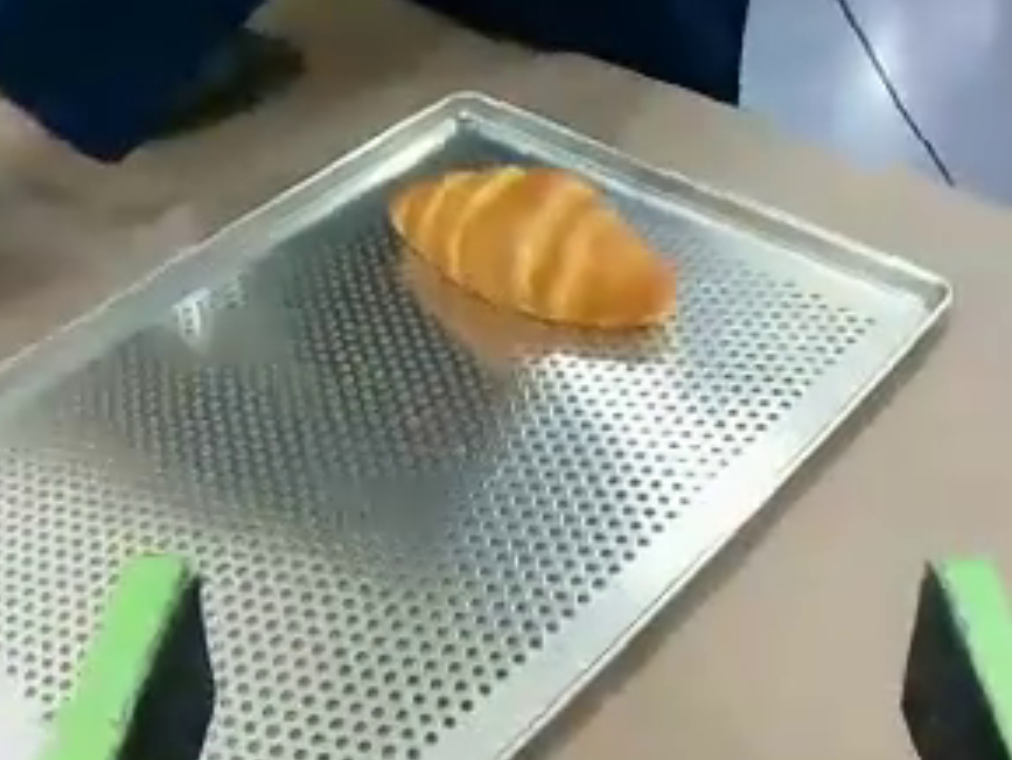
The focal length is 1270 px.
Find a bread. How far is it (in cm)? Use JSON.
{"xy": [530, 239], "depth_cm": 53.2}
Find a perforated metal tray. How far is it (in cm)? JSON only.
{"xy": [435, 495], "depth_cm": 47.1}
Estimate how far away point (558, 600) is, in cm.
42.5
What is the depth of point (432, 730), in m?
0.38
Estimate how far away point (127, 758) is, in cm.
10.0
